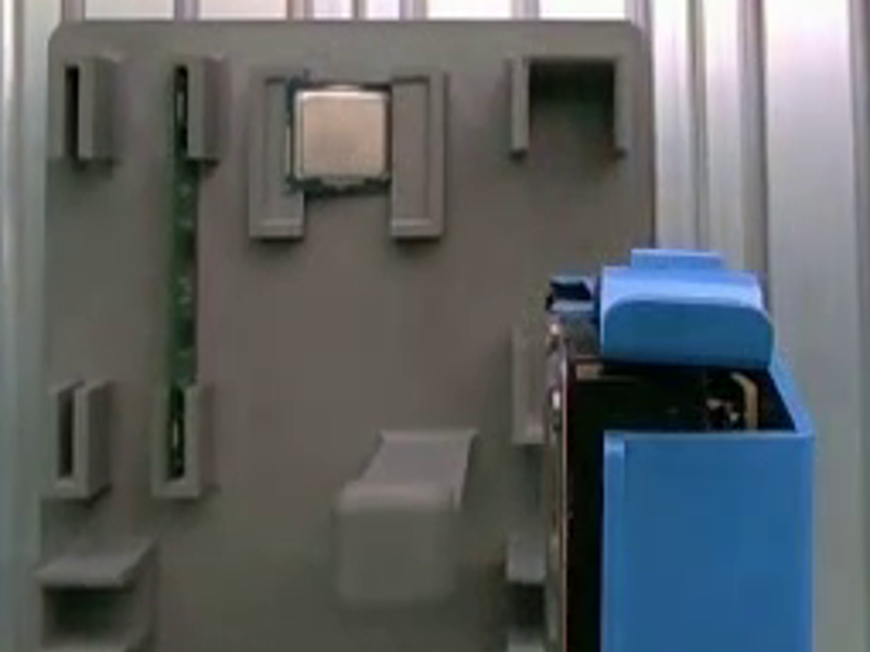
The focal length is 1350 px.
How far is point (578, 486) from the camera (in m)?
0.131
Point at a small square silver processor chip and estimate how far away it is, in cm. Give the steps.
Pixel: (339, 124)
Endpoints: (339, 87), (339, 186)
Apparent span = 186 - 87 = 99 px
Real span ≈ 3.3 cm
Depth = focal length * real span / apparent span = 1350 * 3.3 / 99 = 45.0 cm
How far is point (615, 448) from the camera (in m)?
0.124
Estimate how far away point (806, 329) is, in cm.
47.1
